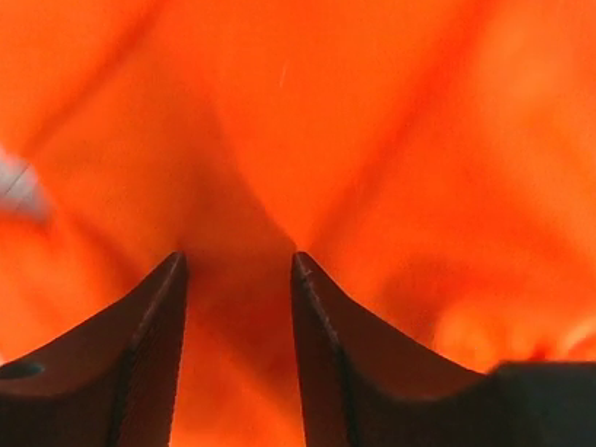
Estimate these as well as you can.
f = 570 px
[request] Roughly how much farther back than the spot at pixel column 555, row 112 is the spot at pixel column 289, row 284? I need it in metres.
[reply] 0.024 m.
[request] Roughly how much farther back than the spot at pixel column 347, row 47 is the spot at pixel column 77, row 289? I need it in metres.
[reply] 0.030 m.
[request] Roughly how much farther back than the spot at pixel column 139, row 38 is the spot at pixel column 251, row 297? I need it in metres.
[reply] 0.035 m.
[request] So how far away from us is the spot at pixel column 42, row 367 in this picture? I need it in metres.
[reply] 0.074 m.
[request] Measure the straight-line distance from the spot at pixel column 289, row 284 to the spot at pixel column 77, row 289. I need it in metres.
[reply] 0.060 m.
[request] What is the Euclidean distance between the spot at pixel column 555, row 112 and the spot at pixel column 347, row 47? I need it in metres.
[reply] 0.051 m.
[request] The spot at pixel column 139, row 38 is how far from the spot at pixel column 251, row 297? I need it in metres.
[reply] 0.076 m.
